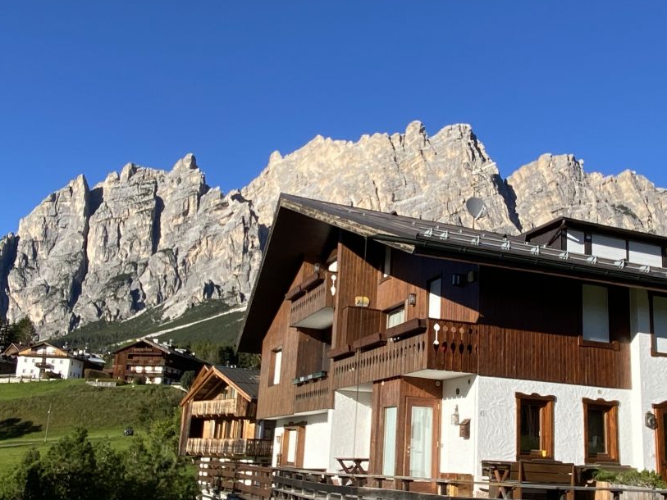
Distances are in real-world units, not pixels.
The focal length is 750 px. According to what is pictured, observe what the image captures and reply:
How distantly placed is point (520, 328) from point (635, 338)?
3367 mm

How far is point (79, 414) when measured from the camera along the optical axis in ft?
264

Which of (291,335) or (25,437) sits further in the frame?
(25,437)

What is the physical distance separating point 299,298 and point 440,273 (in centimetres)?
882

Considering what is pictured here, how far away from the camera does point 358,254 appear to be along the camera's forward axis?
78.0ft

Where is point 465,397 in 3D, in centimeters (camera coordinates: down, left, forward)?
(363, -323, 1786)

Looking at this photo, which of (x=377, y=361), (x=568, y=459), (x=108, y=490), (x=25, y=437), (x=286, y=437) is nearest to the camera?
(x=568, y=459)

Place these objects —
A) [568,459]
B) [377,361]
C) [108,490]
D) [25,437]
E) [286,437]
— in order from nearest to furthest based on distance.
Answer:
1. [568,459]
2. [377,361]
3. [108,490]
4. [286,437]
5. [25,437]

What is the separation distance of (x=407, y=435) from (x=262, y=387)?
1429 cm

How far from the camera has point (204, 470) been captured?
96.2 feet

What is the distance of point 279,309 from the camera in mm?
31285

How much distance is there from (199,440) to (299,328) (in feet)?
58.5

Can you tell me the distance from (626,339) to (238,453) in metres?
20.6

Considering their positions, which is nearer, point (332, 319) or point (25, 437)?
point (332, 319)

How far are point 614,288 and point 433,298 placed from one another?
4843 millimetres

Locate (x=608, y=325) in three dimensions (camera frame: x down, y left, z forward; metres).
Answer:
(1.98, -7.27, 19.08)

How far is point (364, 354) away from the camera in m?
21.5

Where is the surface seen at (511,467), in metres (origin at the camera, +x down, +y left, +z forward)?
(4.92, -4.01, 16.31)

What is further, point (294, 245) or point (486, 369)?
point (294, 245)

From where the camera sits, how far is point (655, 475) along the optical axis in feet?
54.1

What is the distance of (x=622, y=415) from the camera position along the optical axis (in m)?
18.3

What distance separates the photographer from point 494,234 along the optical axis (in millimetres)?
21564

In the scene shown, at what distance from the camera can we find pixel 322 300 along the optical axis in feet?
79.9
